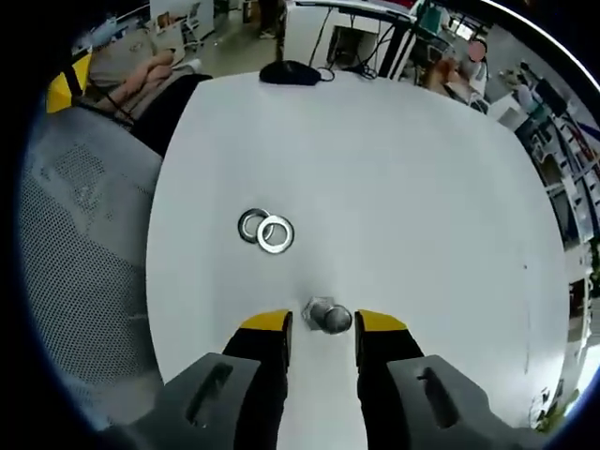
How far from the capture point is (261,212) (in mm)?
198

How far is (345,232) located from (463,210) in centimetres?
20.3

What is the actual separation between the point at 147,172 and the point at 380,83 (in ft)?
1.566

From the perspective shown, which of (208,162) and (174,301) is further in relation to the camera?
(208,162)

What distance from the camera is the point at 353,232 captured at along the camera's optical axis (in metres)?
0.204

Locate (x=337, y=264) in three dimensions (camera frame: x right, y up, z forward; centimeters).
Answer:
(2.3, -3.8, 18.9)

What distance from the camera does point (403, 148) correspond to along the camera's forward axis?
0.871 feet

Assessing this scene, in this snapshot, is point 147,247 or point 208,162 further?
point 208,162

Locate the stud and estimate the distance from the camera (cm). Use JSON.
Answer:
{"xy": [328, 317], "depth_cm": 10.4}

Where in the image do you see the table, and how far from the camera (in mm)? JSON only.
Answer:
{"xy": [422, 187], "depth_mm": 242}

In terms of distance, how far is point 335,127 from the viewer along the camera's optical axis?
260 mm

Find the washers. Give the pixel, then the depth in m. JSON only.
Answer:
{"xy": [266, 230], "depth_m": 0.192}

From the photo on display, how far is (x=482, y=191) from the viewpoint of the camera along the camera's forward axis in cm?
26.7

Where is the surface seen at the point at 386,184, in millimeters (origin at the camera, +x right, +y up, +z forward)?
(92, 52, 234)

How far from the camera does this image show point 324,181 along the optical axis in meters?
0.223

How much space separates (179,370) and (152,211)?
18.5 centimetres

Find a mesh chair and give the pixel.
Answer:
(75,262)

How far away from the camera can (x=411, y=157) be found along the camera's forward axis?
261 mm

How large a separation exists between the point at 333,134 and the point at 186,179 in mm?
204

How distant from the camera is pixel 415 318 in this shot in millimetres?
176

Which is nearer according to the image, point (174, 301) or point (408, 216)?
point (174, 301)
